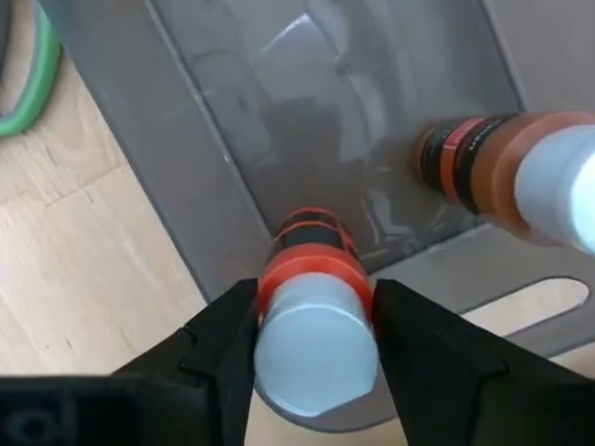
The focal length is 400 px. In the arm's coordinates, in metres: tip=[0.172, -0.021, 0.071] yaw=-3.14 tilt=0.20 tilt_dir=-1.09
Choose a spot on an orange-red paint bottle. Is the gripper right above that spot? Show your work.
Orange-red paint bottle: at (311, 353)
Where the gripper would land: (315, 291)
Error right in the image ≈ 0.000 m
Error up in the image ≈ -0.002 m
Image right, in the arm's axes = (cos(yaw), sin(yaw)) = (cos(-3.14), sin(-3.14)) = (-1.000, -0.002)
Image up, in the arm's axes = (-sin(yaw), cos(yaw)) = (0.002, -1.000)
Move = error right × image right + error up × image up = 0.000 × (-1.000, -0.002) + (-0.002) × (0.002, -1.000) = (0.000, 0.002) m
Target = tip + move = (0.172, -0.021) + (0.000, 0.002) = (0.172, -0.019) m
Distance to move = √(0.000² + 0.002²) = 0.002 m
Lined up (within 0.02 m)? 0.002 < 0.02, so yes
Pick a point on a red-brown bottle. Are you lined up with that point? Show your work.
Red-brown bottle: at (534, 175)
Where the gripper would land: (315, 291)
Error right in the image ≈ 0.046 m
Error up in the image ≈ 0.033 m
Image right, in the arm's axes = (cos(yaw), sin(yaw)) = (cos(-3.14), sin(-3.14)) = (-1.000, -0.002)
Image up, in the arm's axes = (-sin(yaw), cos(yaw)) = (0.002, -1.000)
Move = error right × image right + error up × image up = 0.046 × (-1.000, -0.002) + 0.033 × (0.002, -1.000) = (-0.046, -0.033) m
Target = tip + move = (0.172, -0.021) + (-0.046, -0.033) = (0.126, -0.054) m
Distance to move = √((-0.046)² + (-0.033)²) = 0.057 m
Lined up (within 0.02 m)? 0.057 ≥ 0.02, so no
